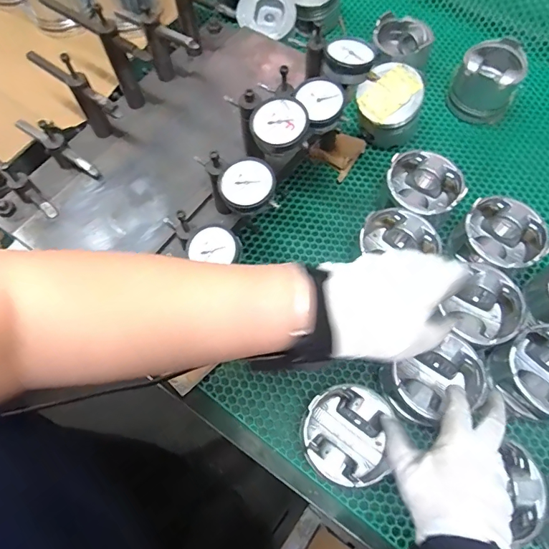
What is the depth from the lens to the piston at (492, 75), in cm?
66.7
